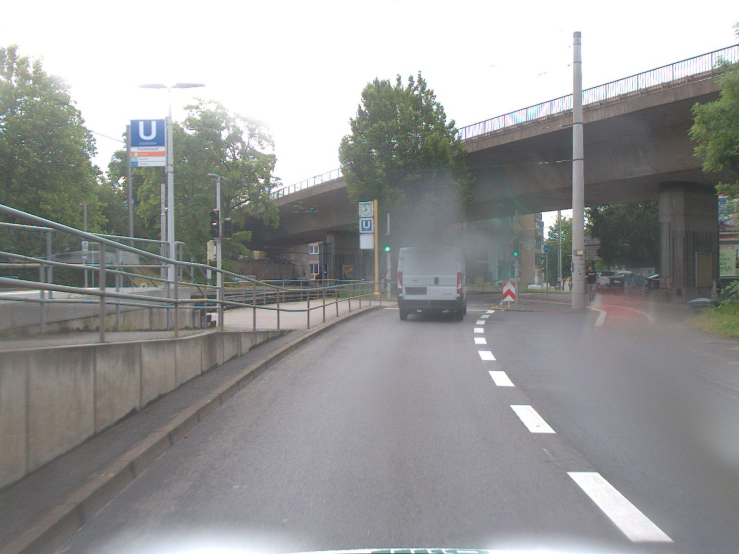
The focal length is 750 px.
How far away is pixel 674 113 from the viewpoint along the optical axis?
1427 inches

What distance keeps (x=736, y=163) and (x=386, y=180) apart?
792 inches

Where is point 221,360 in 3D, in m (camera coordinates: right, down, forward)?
(-2.10, 1.12, 10.62)

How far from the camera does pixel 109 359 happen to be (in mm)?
6357

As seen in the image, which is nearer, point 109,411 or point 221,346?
point 109,411

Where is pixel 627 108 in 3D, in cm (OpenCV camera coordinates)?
(1263, -788, 3611)

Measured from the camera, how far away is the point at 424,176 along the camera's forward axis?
39867 millimetres

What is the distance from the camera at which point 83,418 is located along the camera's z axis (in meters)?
5.82

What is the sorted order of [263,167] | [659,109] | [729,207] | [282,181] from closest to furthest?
[729,207], [659,109], [263,167], [282,181]

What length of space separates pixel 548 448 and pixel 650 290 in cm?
3700

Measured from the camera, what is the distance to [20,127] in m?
44.2

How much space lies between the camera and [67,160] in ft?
151

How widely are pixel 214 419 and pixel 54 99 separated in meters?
44.2

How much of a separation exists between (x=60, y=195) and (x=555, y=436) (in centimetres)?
4610

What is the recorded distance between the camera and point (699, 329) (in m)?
17.7

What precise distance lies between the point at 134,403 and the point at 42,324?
270cm

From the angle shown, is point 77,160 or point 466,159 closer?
point 466,159

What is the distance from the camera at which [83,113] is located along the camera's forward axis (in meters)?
49.9

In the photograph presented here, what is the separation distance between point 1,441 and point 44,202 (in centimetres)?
4608

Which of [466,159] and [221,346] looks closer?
[221,346]

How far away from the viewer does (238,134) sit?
6890cm

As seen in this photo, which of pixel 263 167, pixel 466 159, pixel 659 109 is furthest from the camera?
pixel 263 167

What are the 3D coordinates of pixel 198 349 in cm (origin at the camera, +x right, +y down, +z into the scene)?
(-215, 87, 945)
